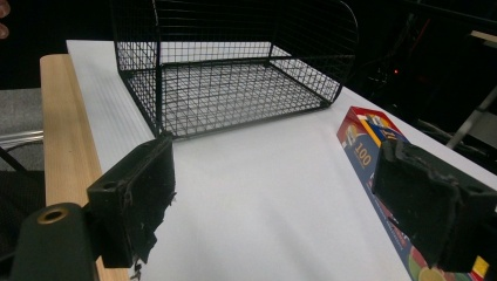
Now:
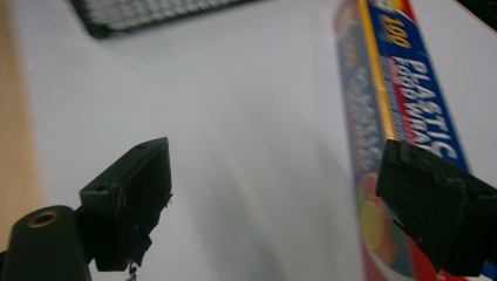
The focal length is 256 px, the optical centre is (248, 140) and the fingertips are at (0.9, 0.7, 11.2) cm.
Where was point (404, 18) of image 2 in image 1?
[394, 131]
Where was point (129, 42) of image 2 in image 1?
[189, 146]
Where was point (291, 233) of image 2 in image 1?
out of view
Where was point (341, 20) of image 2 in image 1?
[346, 133]
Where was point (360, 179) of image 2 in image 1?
[407, 252]
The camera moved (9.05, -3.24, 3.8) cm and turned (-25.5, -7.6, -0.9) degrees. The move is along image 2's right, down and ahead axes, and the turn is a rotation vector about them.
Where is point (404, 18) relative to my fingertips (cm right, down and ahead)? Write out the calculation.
In image 1: (394, 131)
Lens distortion: small
Corrected for the turn = (394, 131) rotated by (25.5, 7.6, 0.9) degrees = (469, 2)
Parallax in x = 469 − 404 = 65 px
Pixels from centre = 469 − 248 = 221 px
Depth = (focal length × move right − pixels from centre × move ahead) / parallax = (256 × 9.05 − 221 × 3.8) / 65 = (2316.8 − 839.8) / 65 = 1477 / 65 = 22.7 cm
Right of the camera ≈ 14.1 cm
Down from the camera ≈ -11.0 cm
From the fingertips = (right, down, depth) − fingertips = (14.1, -11.0, 22.7) − (0.9, 0.7, 11.2) = (13.2, -11.7, 11.5) cm
Is that point where the fingertips would close? no
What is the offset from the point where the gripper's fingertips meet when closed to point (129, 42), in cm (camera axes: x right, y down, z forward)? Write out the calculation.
In image 1: (189, 146)
Lens distortion: small
Corrected for the turn = (189, 146) rotated by (25.5, 7.6, 0.9) degrees = (221, 26)
Parallax in x = 221 − 129 = 92 px
Pixels from centre = 221 − 248 = -27 px
Depth = (focal length × move right − pixels from centre × move ahead) / parallax = (256 × 9.05 − (-27) × 3.8) / 92 = (2316.8 − (-102.6)) / 92 = 2419.4 / 92 = 26.3 cm
Right of the camera = (x − centre x) × depth / focal length = (129 − 248) × 26.3 / 256 = -12.2 cm
Down from the camera = (y − centre y) × depth / focal length = (42 − 140) × 26.3 / 256 = -10.1 cm
From the fingertips = (right, down, depth) − fingertips = (-12.2, -10.1, 26.3) − (0.9, 0.7, 11.2) = (-13.1, -10.8, 15.1) cm
Is that point where the fingertips would close? no
